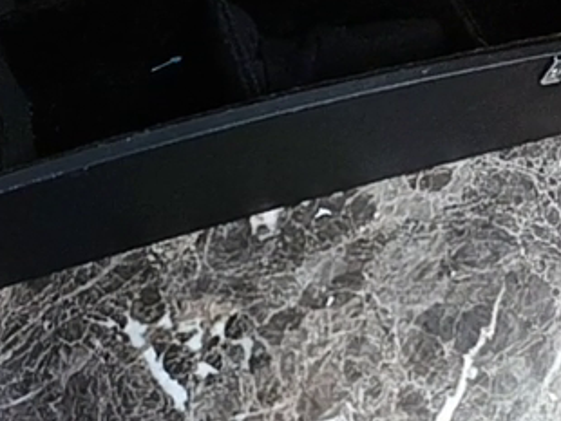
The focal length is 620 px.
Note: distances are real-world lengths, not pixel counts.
> Pixel x=361, y=416 from pixel x=46, y=297, distance?
roughly 5.0 inches
> Estimate how far pixel x=37, y=374 lies from pixel x=143, y=250 in the physical scene.
roughly 2.5 inches
> Range to pixel x=37, y=374?
roughly 8.4 inches
> Measure pixel x=478, y=0 to pixel x=35, y=4, straight line.
roughly 7.4 inches
> Tell me the distance from the viewpoint to pixel x=143, y=250.
roughly 9.2 inches
> what depth is pixel x=35, y=4 at
roughly 8.3 inches
> At what distance from the camera does pixel x=361, y=416 appear?
roughly 8.5 inches
